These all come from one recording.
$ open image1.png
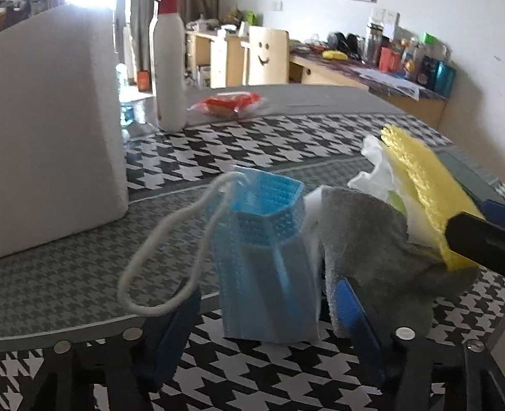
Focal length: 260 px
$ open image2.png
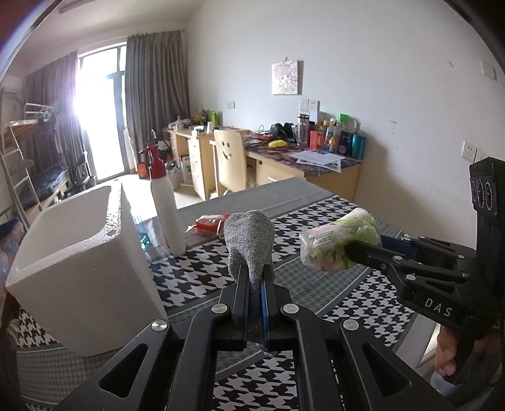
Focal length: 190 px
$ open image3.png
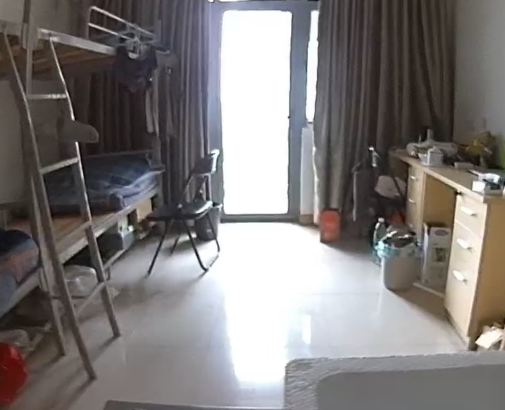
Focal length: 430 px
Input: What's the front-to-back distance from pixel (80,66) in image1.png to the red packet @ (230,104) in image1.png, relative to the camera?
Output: Taking pixel (80,66) in image1.png as the reference, the red packet @ (230,104) in image1.png is farther away by 0.221 m.
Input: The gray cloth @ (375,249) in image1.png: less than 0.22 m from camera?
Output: Yes
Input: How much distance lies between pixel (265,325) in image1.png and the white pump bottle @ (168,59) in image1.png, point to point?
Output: In the real scene, pixel (265,325) in image1.png and the white pump bottle @ (168,59) in image1.png are separated by 0.271 m, point to point.
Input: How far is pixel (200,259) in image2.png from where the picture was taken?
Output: The camera sees pixel (200,259) in image2.png at a depth of 0.333 m.
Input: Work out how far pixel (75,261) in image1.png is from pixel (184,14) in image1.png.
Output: Taking depth into account, pixel (75,261) in image1.png and pixel (184,14) in image1.png are 3.703 m apart.
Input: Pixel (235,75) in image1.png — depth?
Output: Pixel (235,75) in image1.png has a depth from the camera of 1.645 m.
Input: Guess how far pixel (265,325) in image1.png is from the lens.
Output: Pixel (265,325) in image1.png appears at a camera distance of 0.114 m.
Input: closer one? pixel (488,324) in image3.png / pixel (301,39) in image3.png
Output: Between pixel (488,324) in image3.png and pixel (301,39) in image3.png, the one that comes first in depth is pixel (488,324) in image3.png.
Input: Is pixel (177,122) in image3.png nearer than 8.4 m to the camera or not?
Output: Yes
